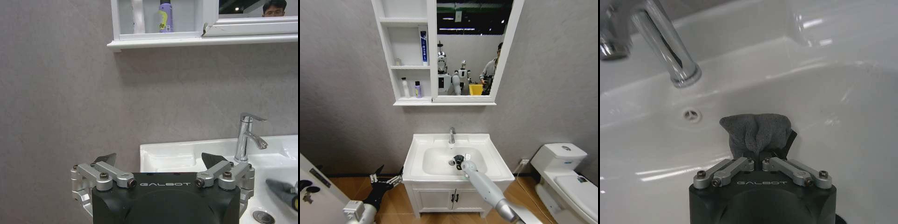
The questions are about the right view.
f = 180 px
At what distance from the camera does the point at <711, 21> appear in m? 0.260
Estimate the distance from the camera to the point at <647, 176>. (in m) 0.299
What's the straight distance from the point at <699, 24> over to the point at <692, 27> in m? 0.011
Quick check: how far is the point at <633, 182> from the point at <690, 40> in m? 0.250
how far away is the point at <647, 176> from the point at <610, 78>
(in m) 0.170
